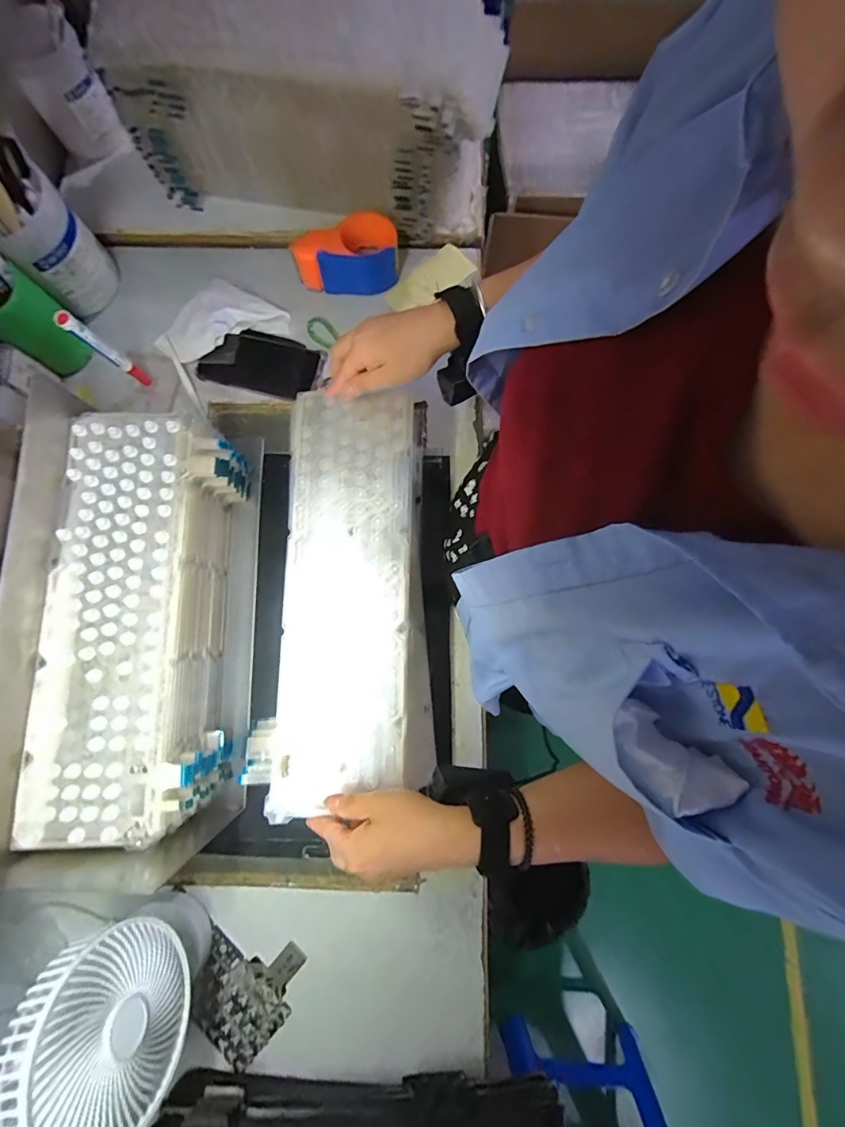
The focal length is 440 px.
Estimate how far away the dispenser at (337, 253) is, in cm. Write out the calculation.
Edge pixels: (290, 251), (398, 251)
True size ≈ 14.8 cm
Size in the image = 398 - 290 = 108 px
Depth = focal length × true size / size in the image = 440 × 14.8 / 108 = 60.3 cm
